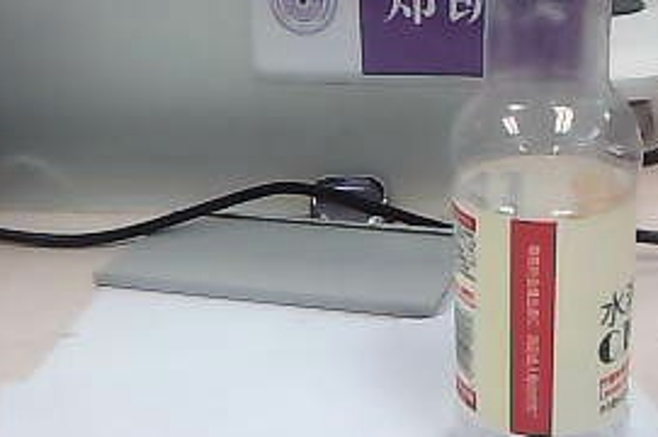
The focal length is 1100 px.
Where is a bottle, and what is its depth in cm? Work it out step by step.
Pixel: (545, 146)
Edge pixels: (452, 191), (634, 191)
Size in the image = 634 - 452 = 182 px
Actual size ~ 6.0 cm
Distance from the camera = focal length * actual size / size in the image = 1100 * 6.0 / 182 = 36.3 cm
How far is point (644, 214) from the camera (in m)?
0.620
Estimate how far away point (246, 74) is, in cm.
60.6
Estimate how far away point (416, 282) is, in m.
0.542
